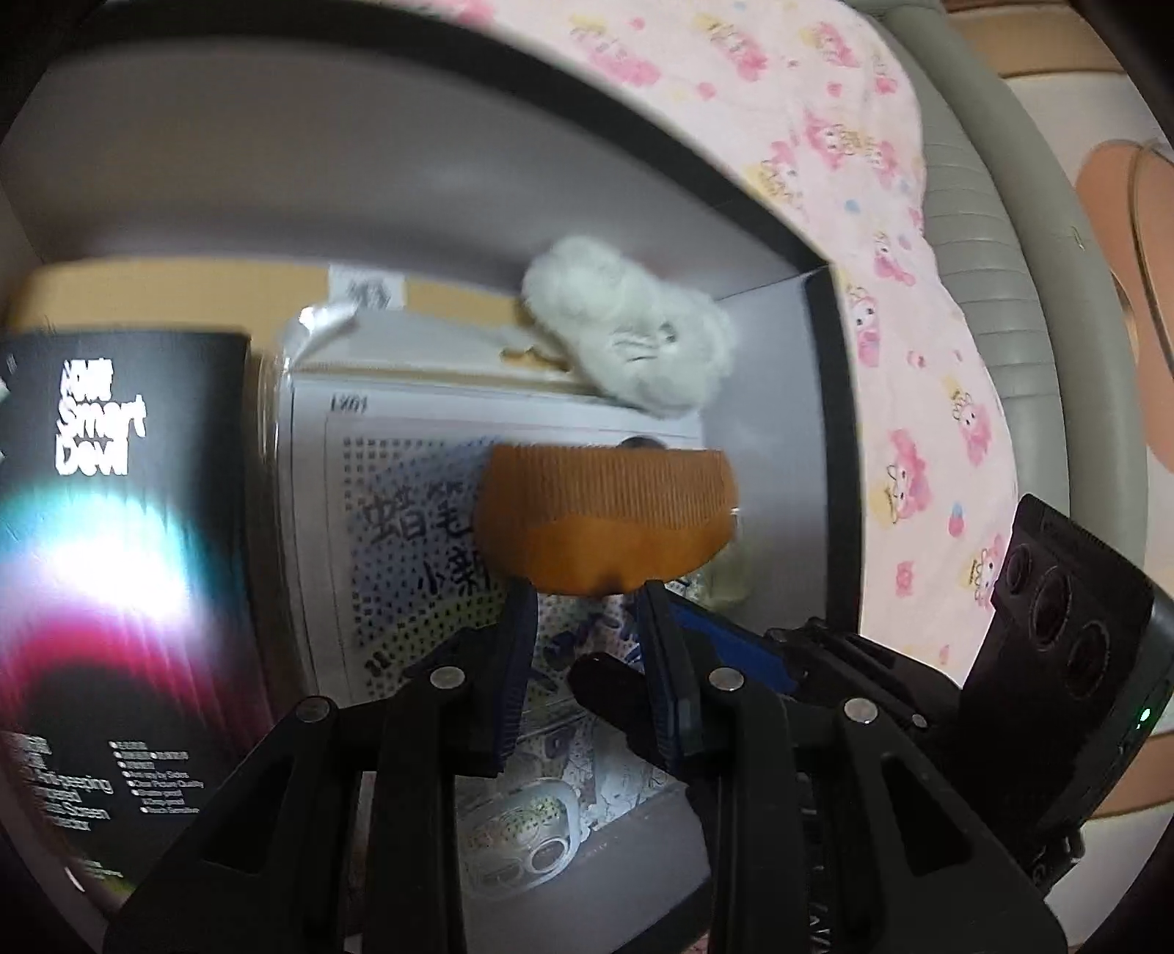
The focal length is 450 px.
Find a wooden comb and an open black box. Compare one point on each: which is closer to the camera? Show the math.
Wooden comb: pixel (608, 514), depth ≈ 12.3 cm
Open black box: pixel (837, 410), depth ≈ 15.8 cm
Depths: 12.3 < 15.8
Closer: wooden comb
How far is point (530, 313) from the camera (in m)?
0.15
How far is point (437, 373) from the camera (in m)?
0.12
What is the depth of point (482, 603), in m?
0.12
